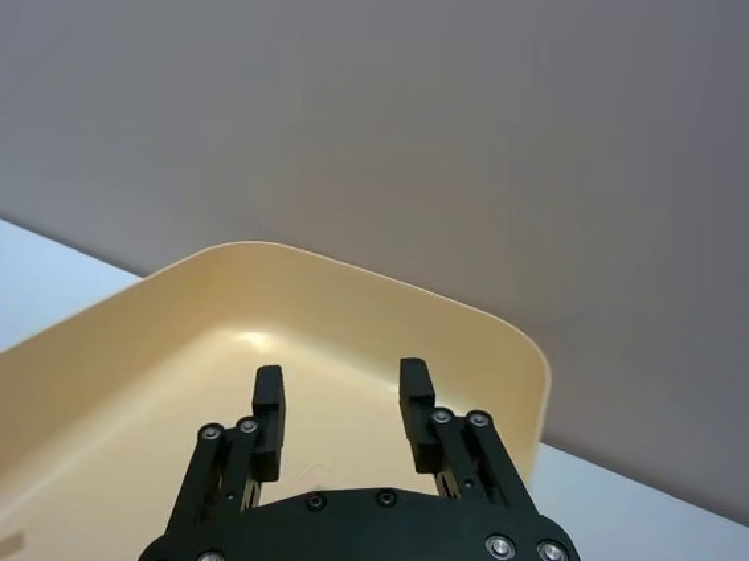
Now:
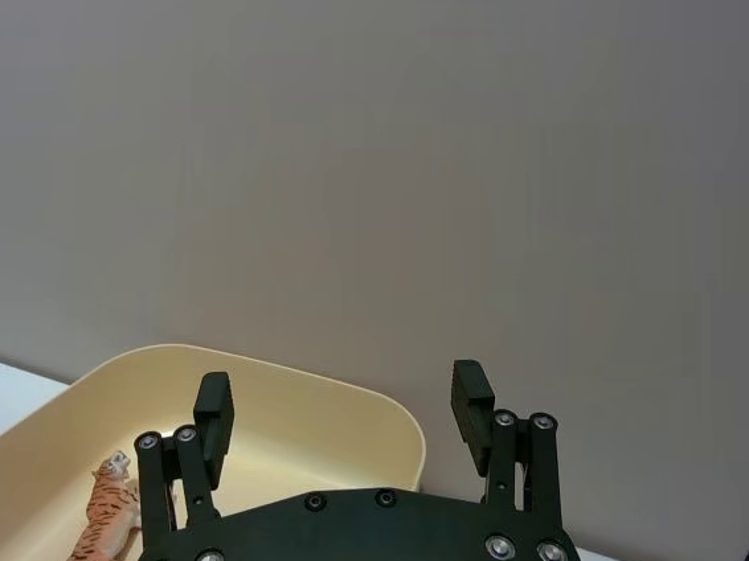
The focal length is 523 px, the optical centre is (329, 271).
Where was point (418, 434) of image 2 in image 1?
[544, 359]
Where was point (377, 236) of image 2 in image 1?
[544, 141]
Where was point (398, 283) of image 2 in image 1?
[553, 197]
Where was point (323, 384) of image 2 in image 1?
[434, 300]
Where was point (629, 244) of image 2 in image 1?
out of view
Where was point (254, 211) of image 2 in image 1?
[405, 101]
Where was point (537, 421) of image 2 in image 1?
on the gripper
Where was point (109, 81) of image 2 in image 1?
out of view
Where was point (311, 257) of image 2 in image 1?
[458, 159]
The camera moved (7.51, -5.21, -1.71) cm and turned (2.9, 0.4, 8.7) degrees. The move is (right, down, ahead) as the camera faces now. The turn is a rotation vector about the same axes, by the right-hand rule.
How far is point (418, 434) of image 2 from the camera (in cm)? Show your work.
In image 1: (544, 359)
Lens distortion: small
With the camera's turn undone = (544, 359) rotated by (-2.9, -0.4, -8.7) degrees = (554, 352)
Disparity in x = 554 - 418 = 136 px
Pixels from centre = 554 - 329 = 225 px
Depth = (focal length * move right - pixels from centre * move ahead) / disparity = (523 * 7.51 - 225 * (-1.71)) / 136 = (3927.73 - (-384.75)) / 136 = 4312.48 / 136 = 31.7 cm
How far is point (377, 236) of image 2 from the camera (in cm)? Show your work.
In image 1: (544, 141)
Lens distortion: small
With the camera's turn undone = (544, 141) rotated by (-2.9, -0.4, -8.7) degrees = (517, 139)
Disparity in x = 517 - 377 = 140 px
Pixels from centre = 517 - 329 = 188 px
Depth = (focal length * move right - pixels from centre * move ahead) / disparity = (523 * 7.51 - 188 * (-1.71)) / 140 = (3927.73 - (-321.48)) / 140 = 4249.21 / 140 = 30.4 cm
